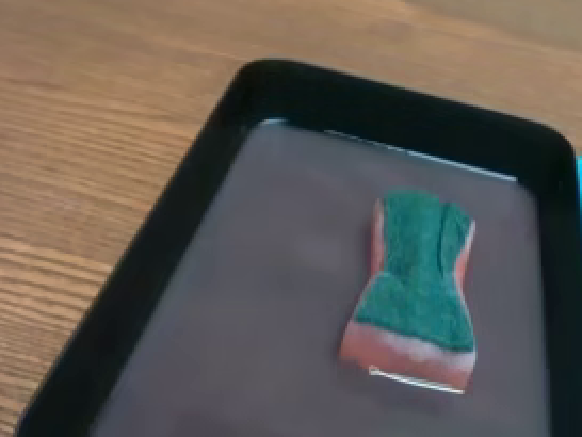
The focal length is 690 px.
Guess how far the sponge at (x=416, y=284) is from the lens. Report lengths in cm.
29 centimeters
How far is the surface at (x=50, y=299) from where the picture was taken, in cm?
30 centimeters
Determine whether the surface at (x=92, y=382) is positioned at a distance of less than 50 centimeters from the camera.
yes
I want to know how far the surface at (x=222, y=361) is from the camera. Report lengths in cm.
28 centimeters
